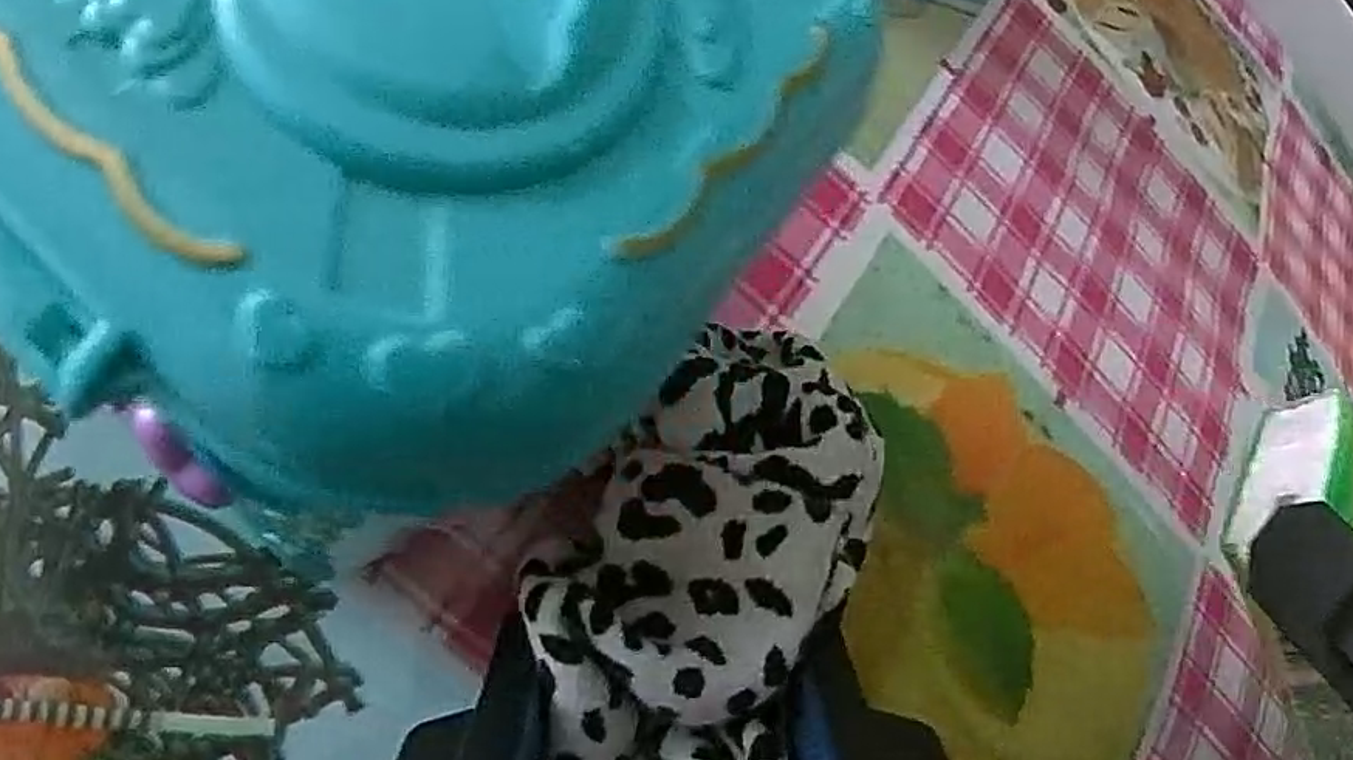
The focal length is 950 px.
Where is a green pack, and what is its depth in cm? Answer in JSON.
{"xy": [1305, 465], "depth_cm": 13.6}
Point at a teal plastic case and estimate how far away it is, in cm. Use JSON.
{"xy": [353, 33], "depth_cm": 5.6}
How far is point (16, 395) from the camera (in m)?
0.12
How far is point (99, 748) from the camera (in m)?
0.11
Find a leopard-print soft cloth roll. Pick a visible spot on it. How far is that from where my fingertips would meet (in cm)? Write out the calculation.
Where the fingertips would meet: pixel (657, 649), depth ≈ 13.1 cm
Leopard-print soft cloth roll: pixel (697, 575), depth ≈ 10.2 cm
Ahead = object depth - fingertip depth = 10.2 - 13.1 = -2.9 cm
Right of the fingertips ≈ 0.4 cm
Down from the fingertips ≈ -1.6 cm
Distance = √(ahead² + right² + down²) = √((-2.9)² + 0.4² + (-1.6)²) = 3.3 cm
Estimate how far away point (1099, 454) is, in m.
0.20
